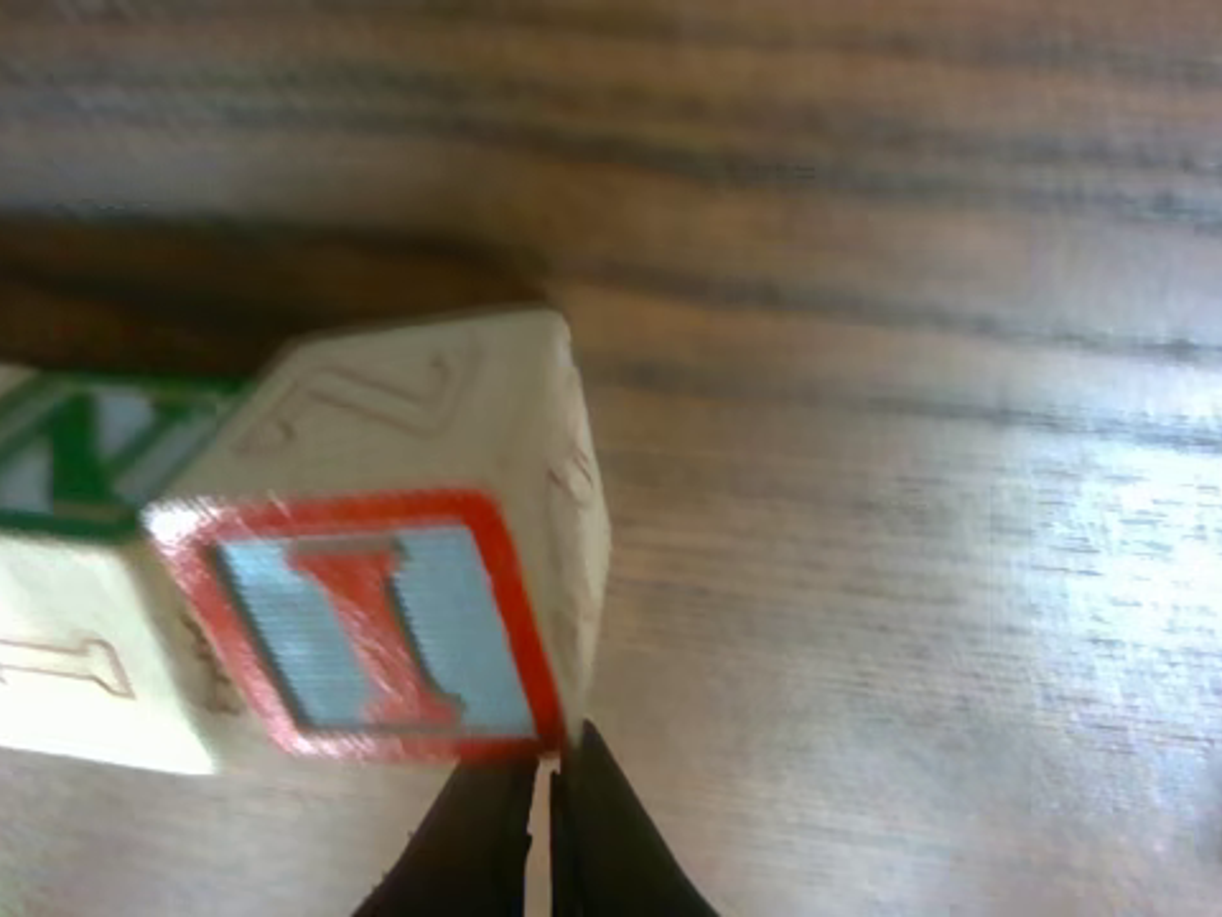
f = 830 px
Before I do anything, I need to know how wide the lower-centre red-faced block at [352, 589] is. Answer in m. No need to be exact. About 0.03 metres
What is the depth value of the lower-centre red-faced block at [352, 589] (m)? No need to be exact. About 0.07 metres
